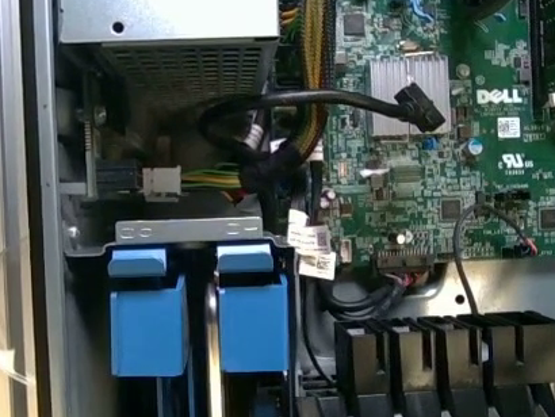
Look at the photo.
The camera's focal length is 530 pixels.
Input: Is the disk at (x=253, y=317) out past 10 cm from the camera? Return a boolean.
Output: True
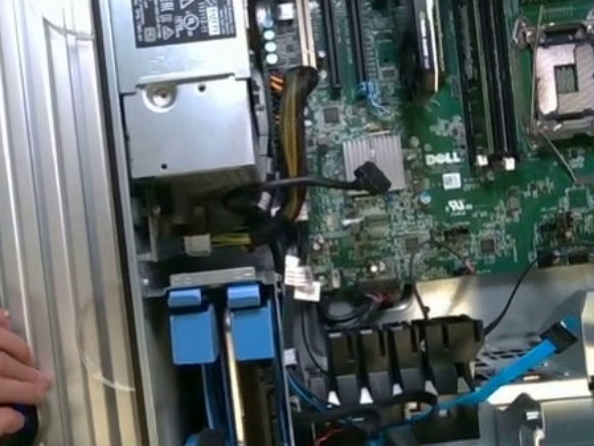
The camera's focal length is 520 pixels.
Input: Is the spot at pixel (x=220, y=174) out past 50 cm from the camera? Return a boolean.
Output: False
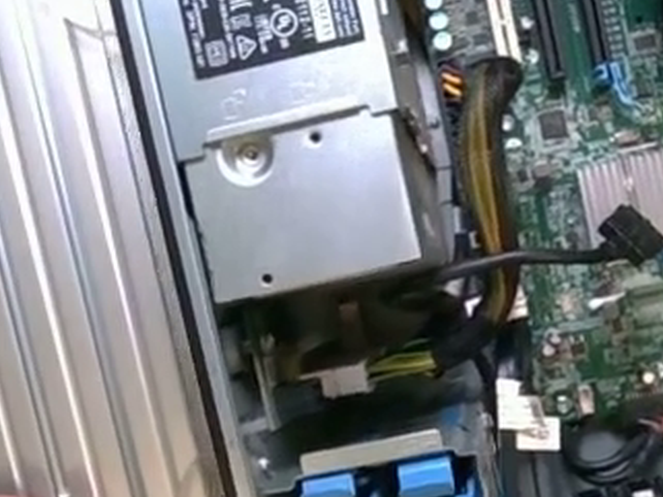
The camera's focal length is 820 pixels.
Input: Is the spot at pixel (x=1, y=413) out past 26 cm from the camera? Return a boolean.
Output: True
